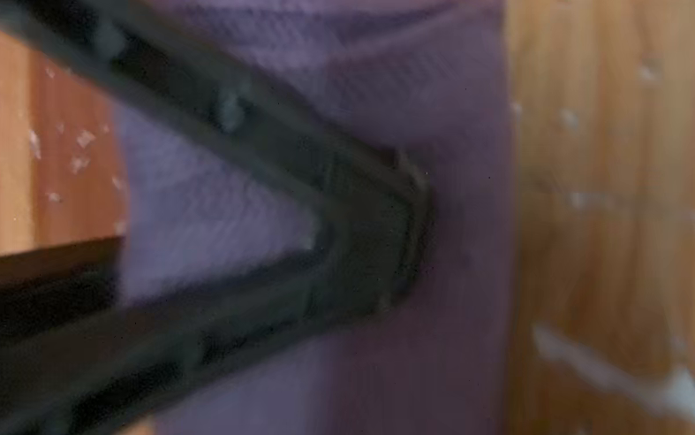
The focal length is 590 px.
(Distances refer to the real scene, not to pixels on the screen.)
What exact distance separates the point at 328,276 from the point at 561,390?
1.79 inches

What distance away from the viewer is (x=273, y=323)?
0.081m

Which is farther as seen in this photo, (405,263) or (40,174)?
(40,174)

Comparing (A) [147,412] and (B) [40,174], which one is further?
(B) [40,174]

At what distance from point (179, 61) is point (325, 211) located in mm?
26

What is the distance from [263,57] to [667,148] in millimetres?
57

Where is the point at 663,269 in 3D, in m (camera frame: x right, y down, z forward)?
(0.044, 0.006, 0.089)

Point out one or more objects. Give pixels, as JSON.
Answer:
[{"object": "purple sock", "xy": [321, 362]}]

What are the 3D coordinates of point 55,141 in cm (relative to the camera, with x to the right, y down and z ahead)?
(-9.9, -2.5, 19.4)

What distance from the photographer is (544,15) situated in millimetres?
91

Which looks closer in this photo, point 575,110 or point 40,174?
point 575,110

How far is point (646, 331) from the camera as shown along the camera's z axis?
0.301ft

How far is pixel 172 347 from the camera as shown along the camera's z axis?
0.074 m

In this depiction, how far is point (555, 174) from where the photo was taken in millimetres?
95

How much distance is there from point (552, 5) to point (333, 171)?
0.044 meters

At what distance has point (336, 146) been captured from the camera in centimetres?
7.5

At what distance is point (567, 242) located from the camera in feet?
0.315

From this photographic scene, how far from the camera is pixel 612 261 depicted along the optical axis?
9.3cm
